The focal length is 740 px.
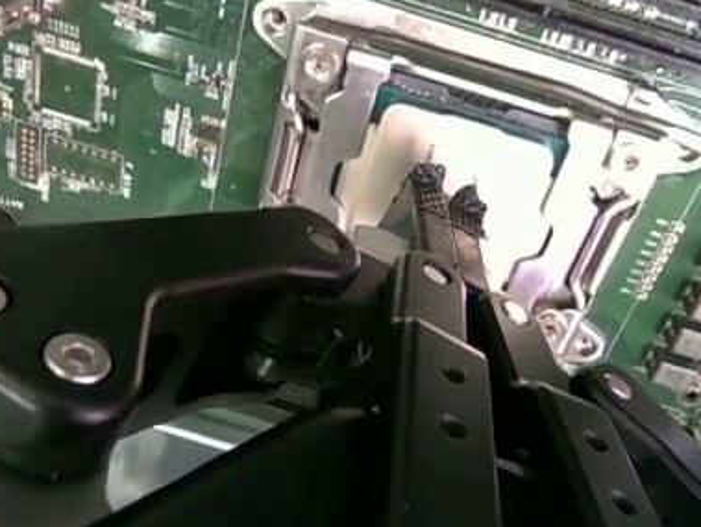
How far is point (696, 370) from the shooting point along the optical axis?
177 millimetres

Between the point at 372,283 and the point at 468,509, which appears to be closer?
the point at 468,509

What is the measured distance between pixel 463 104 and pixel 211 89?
0.188ft

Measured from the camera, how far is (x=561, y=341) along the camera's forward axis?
180mm

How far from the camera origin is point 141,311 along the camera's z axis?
0.268 ft

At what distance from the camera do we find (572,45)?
149 mm

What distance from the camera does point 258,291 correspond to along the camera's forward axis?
3.96 inches

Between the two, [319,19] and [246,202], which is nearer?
[319,19]

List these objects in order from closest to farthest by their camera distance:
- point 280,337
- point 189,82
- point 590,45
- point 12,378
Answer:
point 12,378
point 280,337
point 590,45
point 189,82

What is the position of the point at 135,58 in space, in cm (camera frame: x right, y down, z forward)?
(-4.9, -4.7, 16.9)

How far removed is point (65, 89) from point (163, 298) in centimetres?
10.9

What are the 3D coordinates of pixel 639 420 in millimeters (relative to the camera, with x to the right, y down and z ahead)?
(44, 24, 110)

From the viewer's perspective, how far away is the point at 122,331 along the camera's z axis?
0.255 feet

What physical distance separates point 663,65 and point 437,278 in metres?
0.070

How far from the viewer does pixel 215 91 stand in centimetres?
16.9

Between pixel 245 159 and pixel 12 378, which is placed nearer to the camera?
pixel 12 378

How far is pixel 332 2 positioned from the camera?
6.05 inches

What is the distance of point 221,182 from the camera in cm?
18.0

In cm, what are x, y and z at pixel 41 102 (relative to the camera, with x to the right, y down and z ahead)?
(-7.4, -3.9, 17.8)

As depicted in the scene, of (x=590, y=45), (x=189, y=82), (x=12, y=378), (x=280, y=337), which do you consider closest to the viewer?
(x=12, y=378)

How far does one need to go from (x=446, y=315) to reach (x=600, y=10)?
76mm

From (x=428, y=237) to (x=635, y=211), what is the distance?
55mm

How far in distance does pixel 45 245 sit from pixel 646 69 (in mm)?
122
